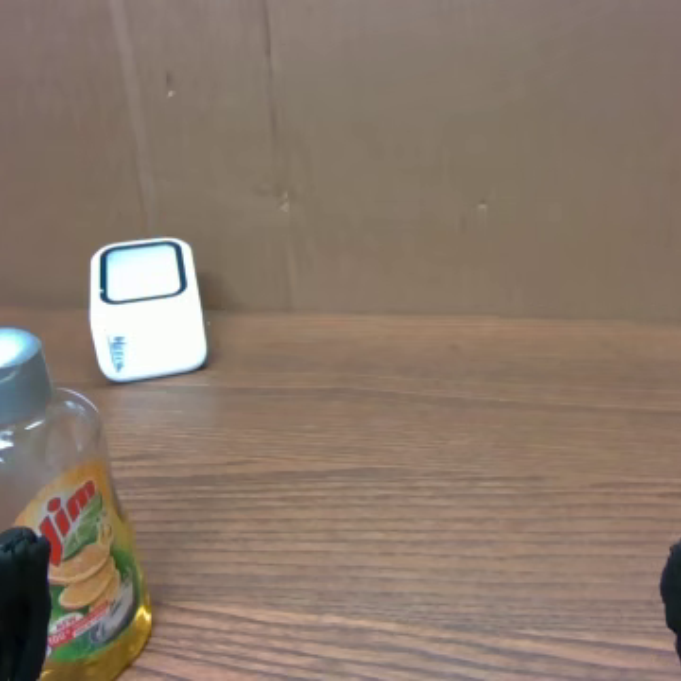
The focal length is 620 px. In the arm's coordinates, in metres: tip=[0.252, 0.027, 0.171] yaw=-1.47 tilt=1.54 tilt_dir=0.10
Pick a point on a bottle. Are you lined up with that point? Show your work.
Bottle: at (27, 470)
Where the gripper would land if lowered straight down: below the image
Offset right in the image ≈ -0.131 m
Offset up in the image ≈ 0.110 m
Image right, in the arm's axes = (cos(yaw), sin(yaw)) = (cos(-1.47), sin(-1.47)) = (0.101, -0.995)
Image up, in the arm's axes = (-sin(yaw), cos(yaw)) = (0.995, 0.101)
Move = offset right × image right + offset up × image up = -0.131 × (0.101, -0.995) + 0.110 × (0.995, 0.101) = (0.096, 0.141) m
Goal = tip + move = (0.252, 0.027) + (0.096, 0.141) = (0.348, 0.168) m
Distance to move = √(0.096² + 0.141²) = 0.171 m
Lined up (within 0.02 m)? 0.171 ≥ 0.02, so no
